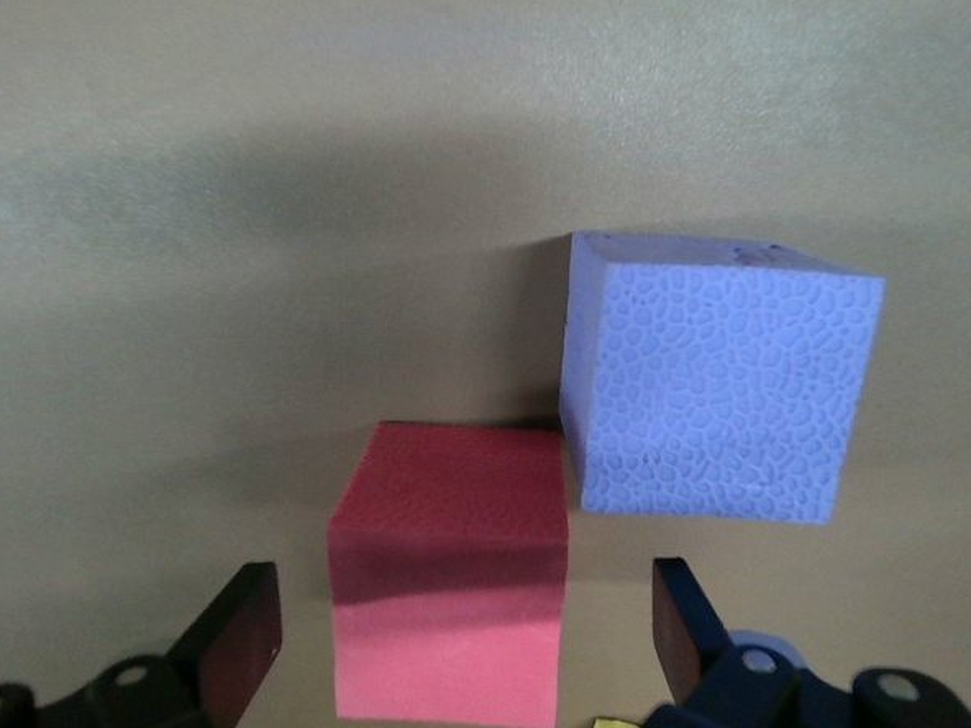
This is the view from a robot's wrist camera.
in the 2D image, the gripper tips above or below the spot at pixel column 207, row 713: above
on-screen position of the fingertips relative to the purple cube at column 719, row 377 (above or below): below
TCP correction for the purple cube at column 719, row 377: 5.6 cm right, then 5.4 cm up
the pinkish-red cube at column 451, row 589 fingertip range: 1.1 cm
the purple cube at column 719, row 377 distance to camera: 13.7 cm
